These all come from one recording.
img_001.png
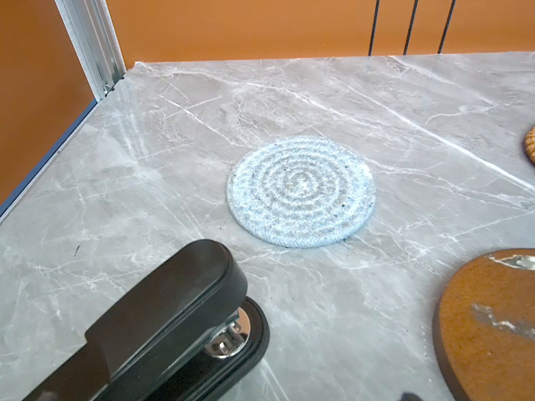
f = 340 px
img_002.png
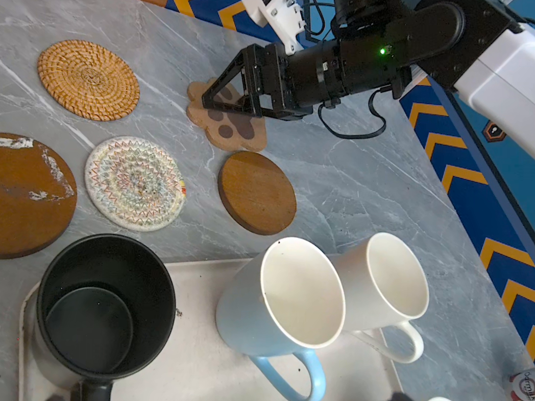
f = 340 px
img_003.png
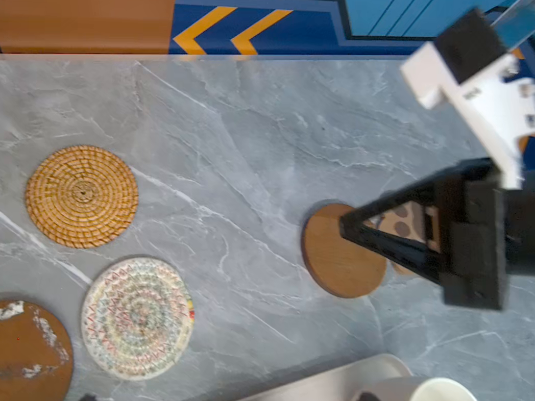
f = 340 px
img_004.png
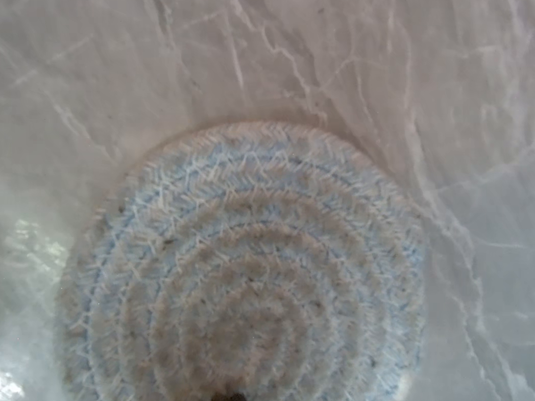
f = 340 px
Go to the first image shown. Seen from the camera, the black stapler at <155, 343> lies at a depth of 4.7 in.
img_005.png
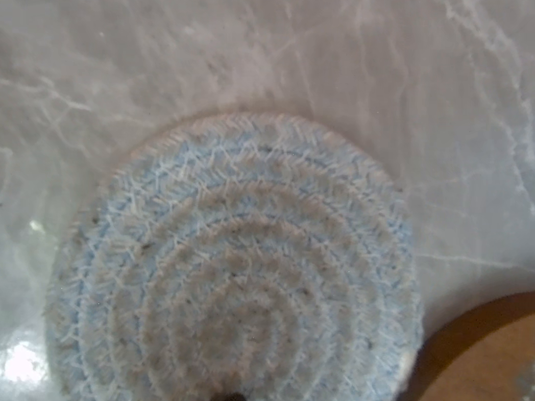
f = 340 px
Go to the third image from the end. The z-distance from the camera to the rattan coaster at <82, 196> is 13.2 in.
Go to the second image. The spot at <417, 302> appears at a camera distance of 14.0 in.
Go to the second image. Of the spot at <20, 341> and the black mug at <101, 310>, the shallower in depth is the spot at <20, 341>.
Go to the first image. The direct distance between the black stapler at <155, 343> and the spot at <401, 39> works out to 16.2 in.
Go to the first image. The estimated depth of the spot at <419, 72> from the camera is 14.5 in.
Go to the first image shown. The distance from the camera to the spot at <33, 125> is 14.0 in.
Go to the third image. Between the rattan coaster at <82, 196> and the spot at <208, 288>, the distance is 6.3 in.
